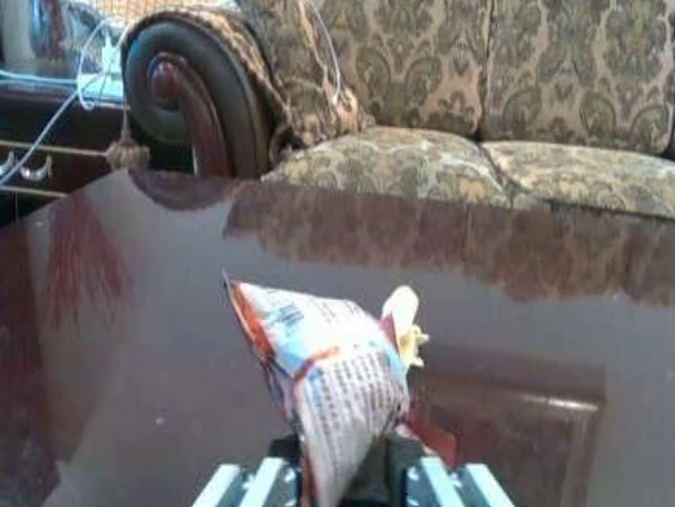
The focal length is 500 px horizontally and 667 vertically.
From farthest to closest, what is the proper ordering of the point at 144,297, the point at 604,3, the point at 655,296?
the point at 604,3 > the point at 655,296 > the point at 144,297

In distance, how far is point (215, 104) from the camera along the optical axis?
105.6 centimetres

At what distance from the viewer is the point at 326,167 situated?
1064 mm

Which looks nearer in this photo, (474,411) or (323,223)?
(474,411)

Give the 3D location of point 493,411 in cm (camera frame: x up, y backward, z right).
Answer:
(-6.4, -27.1, 8.3)

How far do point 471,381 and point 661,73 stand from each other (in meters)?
1.500

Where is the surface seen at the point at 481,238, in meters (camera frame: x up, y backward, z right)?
(0.011, -0.536, 0.150)

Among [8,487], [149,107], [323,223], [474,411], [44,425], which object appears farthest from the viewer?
[149,107]

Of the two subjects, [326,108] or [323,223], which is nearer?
[323,223]

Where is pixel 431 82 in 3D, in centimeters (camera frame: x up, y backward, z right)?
(37.5, -151.8, 27.5)

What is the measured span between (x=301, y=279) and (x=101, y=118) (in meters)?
0.952

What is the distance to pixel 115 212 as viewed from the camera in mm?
512

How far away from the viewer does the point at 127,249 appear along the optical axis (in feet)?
1.395

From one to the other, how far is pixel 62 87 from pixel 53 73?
274 mm

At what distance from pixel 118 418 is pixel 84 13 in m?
1.528

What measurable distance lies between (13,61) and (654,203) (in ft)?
7.425

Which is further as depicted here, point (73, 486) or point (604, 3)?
point (604, 3)

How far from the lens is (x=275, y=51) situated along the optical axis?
1176mm

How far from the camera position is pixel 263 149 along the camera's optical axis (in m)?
1.094

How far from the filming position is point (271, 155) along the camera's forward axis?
1.113 meters

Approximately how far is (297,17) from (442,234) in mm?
803

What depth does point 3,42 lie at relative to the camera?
80.25 inches

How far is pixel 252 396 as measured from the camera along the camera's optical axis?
0.859 ft
